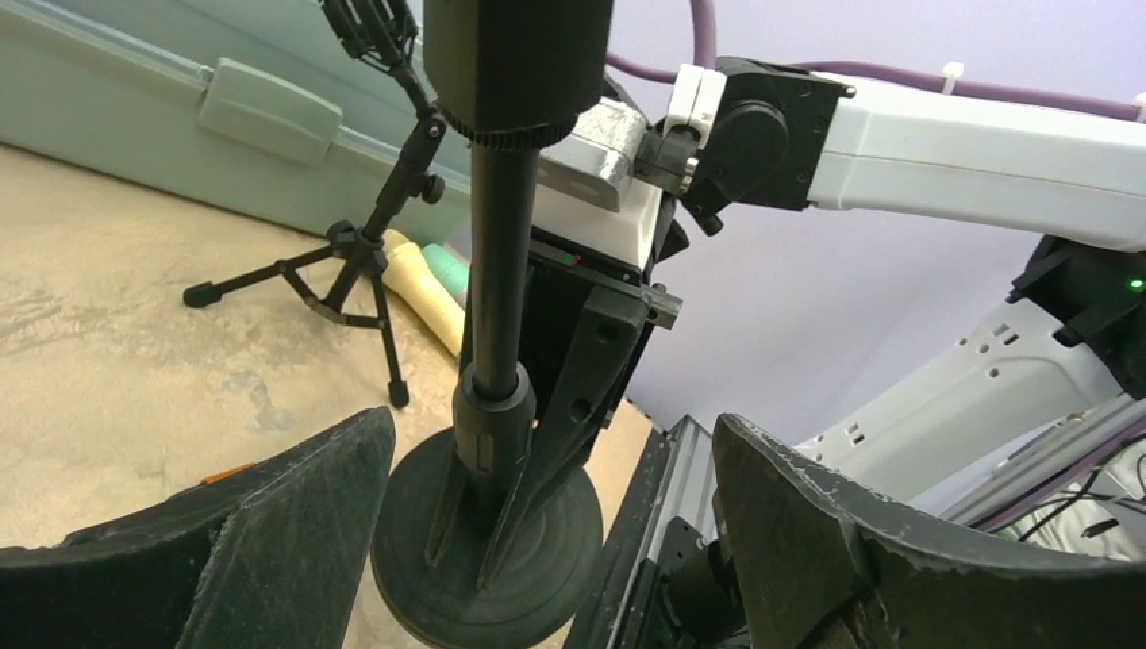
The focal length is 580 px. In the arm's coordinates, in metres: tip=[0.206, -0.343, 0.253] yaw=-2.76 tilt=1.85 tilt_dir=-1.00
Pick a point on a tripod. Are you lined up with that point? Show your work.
Tripod: pixel (376, 39)
Where the gripper would land, going straight down: below the image
Error right in the image: about -0.130 m
Error up in the image: about 0.244 m
Image right, in the arm's axes = (cos(yaw), sin(yaw)) = (cos(-2.76), sin(-2.76)) = (-0.928, -0.372)
Image up, in the arm's axes = (-sin(yaw), cos(yaw)) = (0.372, -0.928)
Move = error right * image right + error up * image up = -0.130 * (-0.928, -0.372) + 0.244 * (0.372, -0.928) = (0.211, -0.178) m
Target = tip + move = (0.206, -0.343) + (0.211, -0.178) = (0.417, -0.521) m
Length of the move = sqrt(0.211^2 + (-0.178)^2) = 0.276 m
Lined up (within 0.02 m)? 0.276 >= 0.02, so no
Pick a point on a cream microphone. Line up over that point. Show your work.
Cream microphone: pixel (407, 277)
Where the gripper would land, going straight down: below the image
Error right in the image: about -0.053 m
Error up in the image: about 0.381 m
Image right, in the arm's axes = (cos(yaw), sin(yaw)) = (cos(-2.76), sin(-2.76)) = (-0.928, -0.372)
Image up, in the arm's axes = (-sin(yaw), cos(yaw)) = (0.372, -0.928)
Move = error right * image right + error up * image up = -0.053 * (-0.928, -0.372) + 0.381 * (0.372, -0.928) = (0.191, -0.334) m
Target = tip + move = (0.206, -0.343) + (0.191, -0.334) = (0.397, -0.677) m
Length of the move = sqrt(0.191^2 + (-0.334)^2) = 0.385 m
Lined up to begin with (within 0.02 m)? 0.385 >= 0.02, so no
